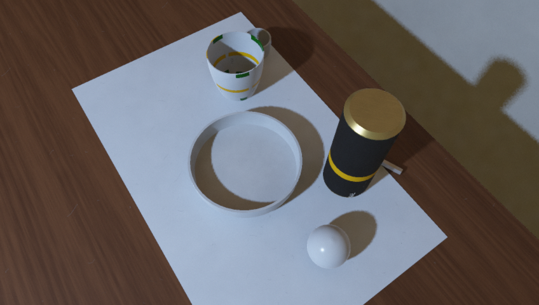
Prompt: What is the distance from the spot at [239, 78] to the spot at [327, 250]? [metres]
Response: 0.211m

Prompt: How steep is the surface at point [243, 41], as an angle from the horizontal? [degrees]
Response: 87 degrees

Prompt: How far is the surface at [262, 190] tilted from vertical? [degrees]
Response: 90 degrees

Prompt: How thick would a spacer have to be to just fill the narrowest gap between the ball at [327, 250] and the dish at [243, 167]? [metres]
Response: 0.044m

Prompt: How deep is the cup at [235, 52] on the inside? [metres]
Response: 0.061m

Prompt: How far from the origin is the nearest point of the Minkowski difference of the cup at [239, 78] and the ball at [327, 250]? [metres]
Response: 0.183m

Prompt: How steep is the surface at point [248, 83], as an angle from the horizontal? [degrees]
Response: 84 degrees

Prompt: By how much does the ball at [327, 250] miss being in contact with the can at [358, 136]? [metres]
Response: 0.043m

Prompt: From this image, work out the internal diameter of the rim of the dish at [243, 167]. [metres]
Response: 0.119m

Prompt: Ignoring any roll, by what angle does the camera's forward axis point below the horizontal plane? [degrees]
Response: 61 degrees

